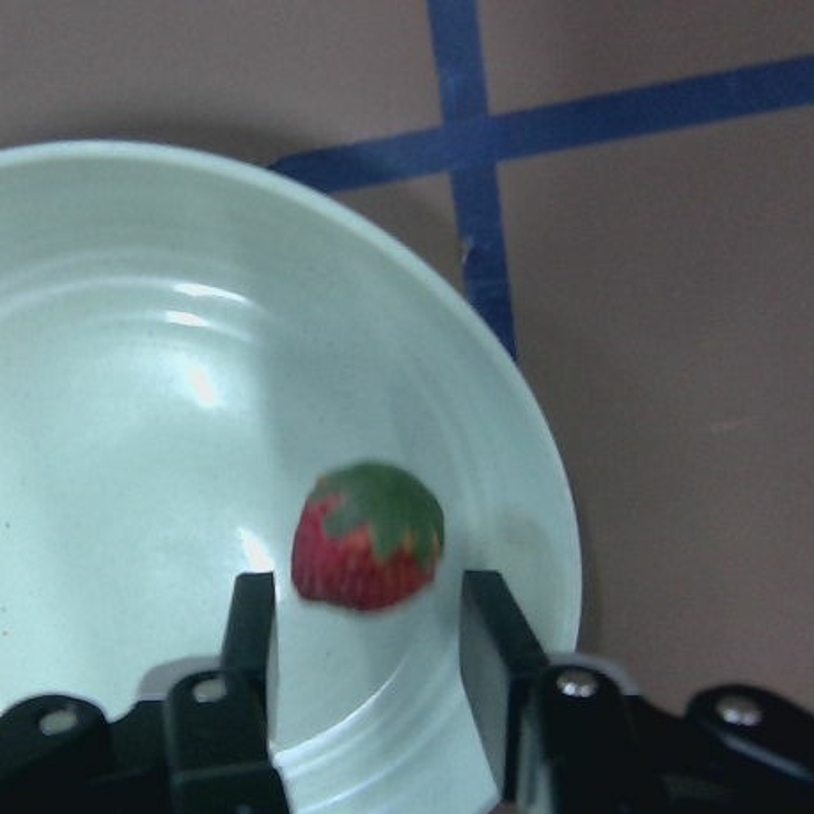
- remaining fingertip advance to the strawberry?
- 0.02m.
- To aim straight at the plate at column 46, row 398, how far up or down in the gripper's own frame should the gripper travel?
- Up by 0.04m.
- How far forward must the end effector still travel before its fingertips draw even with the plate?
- 0.05m.
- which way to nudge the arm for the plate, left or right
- Left.
